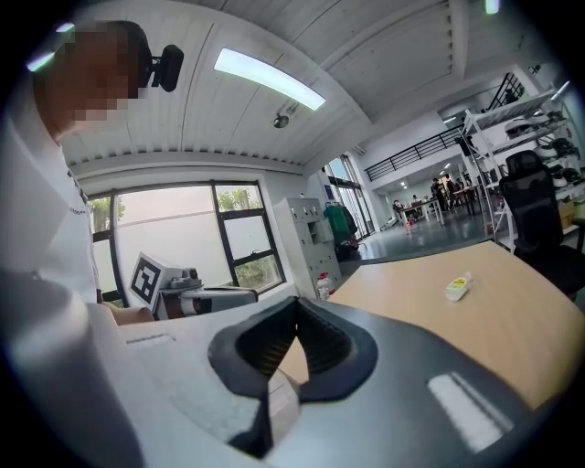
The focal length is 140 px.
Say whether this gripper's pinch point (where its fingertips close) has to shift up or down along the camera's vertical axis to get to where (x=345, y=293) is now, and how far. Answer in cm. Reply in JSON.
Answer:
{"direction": "down", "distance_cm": 29.6}

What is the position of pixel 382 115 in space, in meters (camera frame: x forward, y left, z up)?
(1.682, -1.423, 1.956)

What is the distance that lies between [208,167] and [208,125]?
2.194 feet

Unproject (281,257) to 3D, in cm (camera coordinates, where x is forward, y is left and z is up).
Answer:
(255.0, 31.1, -47.6)

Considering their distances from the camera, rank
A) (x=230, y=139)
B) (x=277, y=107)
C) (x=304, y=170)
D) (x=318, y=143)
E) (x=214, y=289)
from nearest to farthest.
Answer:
(x=214, y=289) < (x=277, y=107) < (x=230, y=139) < (x=318, y=143) < (x=304, y=170)

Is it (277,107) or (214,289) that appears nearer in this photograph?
(214,289)

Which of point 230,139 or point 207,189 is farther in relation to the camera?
point 207,189

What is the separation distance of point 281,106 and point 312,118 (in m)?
0.556

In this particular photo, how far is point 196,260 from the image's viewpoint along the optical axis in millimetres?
1761

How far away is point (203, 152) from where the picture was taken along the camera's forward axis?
1.683 m

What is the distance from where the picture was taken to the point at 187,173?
1624mm

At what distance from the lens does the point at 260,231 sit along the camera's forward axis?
2517 millimetres

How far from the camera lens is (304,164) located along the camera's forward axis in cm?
309.1

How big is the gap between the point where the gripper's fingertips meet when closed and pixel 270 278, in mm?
2591

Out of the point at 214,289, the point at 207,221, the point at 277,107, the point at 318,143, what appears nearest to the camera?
the point at 214,289

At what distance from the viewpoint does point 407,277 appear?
2.042 ft

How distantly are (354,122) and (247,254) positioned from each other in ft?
9.831

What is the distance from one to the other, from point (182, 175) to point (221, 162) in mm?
630

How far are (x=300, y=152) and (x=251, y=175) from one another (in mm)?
1081

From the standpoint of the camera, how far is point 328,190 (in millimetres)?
3789

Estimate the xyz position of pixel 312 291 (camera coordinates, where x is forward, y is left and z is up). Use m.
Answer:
(2.075, -0.229, -0.936)

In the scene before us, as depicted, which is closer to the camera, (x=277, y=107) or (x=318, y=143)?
(x=277, y=107)

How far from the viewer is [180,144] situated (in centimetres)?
135.1

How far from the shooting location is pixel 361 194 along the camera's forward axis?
5.279 m

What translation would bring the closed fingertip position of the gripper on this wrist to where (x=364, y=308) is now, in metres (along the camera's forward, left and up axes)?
(0.430, -0.305, -0.290)

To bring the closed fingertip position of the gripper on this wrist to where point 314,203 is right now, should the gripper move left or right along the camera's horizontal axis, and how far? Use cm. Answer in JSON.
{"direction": "right", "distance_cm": 33.4}

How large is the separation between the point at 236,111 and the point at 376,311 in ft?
7.264
